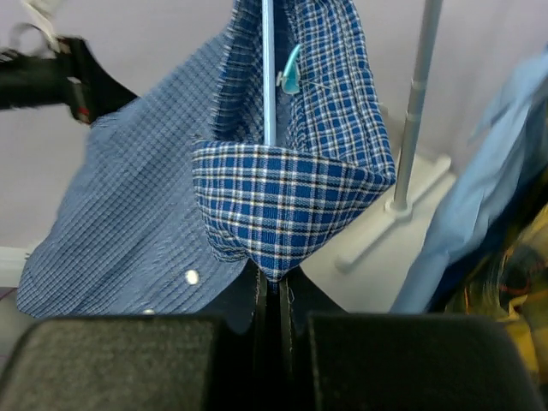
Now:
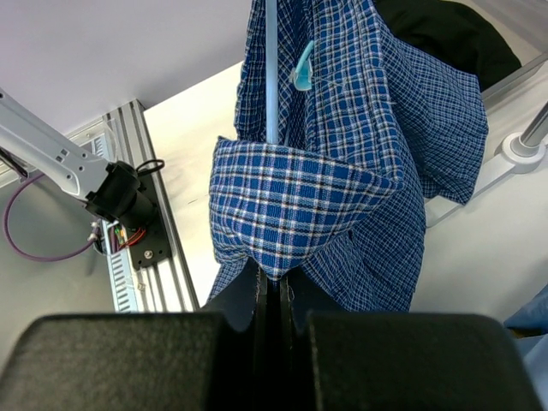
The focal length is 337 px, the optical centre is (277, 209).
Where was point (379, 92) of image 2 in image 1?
moved
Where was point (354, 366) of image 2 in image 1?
on the gripper
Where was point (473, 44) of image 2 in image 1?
hidden
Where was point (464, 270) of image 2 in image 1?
[376, 296]
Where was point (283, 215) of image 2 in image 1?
moved
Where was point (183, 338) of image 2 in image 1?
on the gripper
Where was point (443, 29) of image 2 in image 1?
hidden
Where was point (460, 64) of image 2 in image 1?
hidden
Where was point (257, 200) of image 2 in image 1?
moved
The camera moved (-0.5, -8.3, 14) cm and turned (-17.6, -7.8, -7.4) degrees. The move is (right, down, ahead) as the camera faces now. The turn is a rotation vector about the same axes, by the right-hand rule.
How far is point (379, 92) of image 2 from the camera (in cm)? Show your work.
In image 1: it moved, so can't triangulate
Estimated depth ≈ 13.6 cm
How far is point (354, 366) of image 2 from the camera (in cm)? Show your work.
In image 1: it moves with the camera, so can't triangulate
Estimated depth ≈ 3.0 cm
